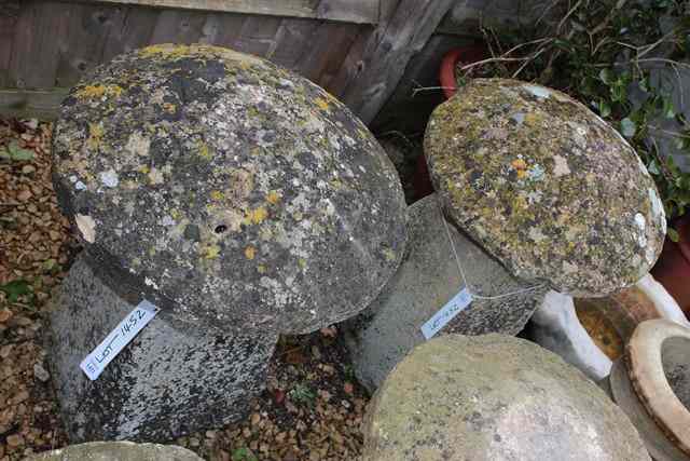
Input: how wide is the white paper tag at <118, 339>, more than 0.058 metres? Yes or no?
Output: No
Input: The domed stone cap at <229, 188> and the white paper tag at <118, 339>: distance? Tell me briefly.
Output: Somewhere around 0.27 metres.
